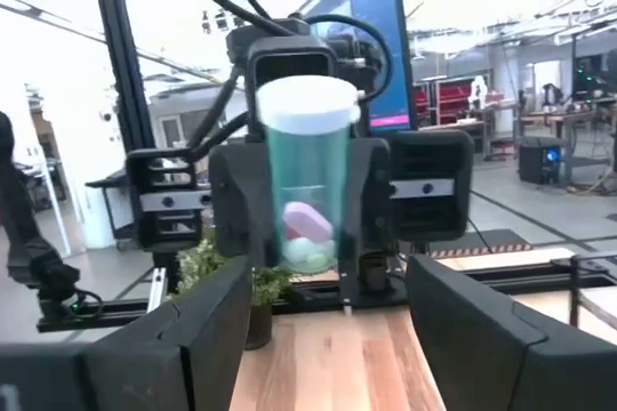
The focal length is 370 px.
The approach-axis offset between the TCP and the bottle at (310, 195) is 0.7in.
